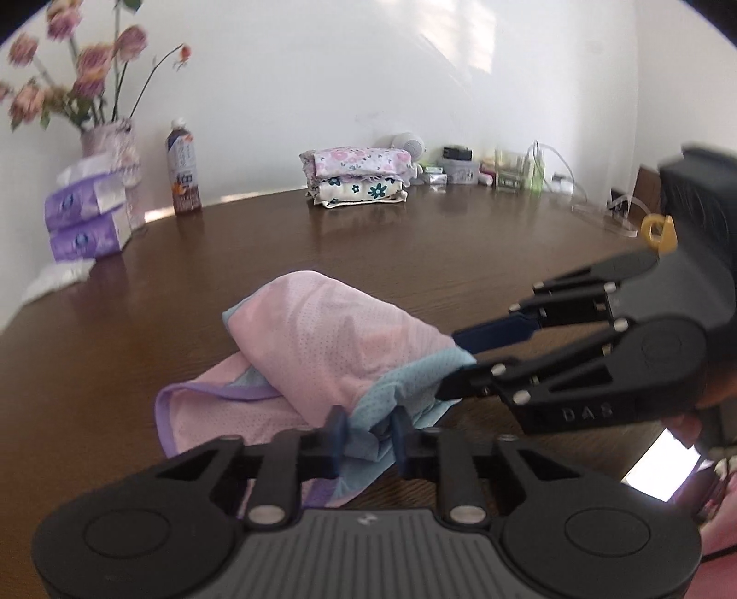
The distance from the camera to the pink garment at 323,341 is 190 mm.
The depth of point 517,61 is 739 mm.
The estimated depth of point 658,339 from the camera is 103 mm.
The distance between the lens and point 191,89 is 524 mm.
The z-distance from the camera to point 297,208 is 583 mm.
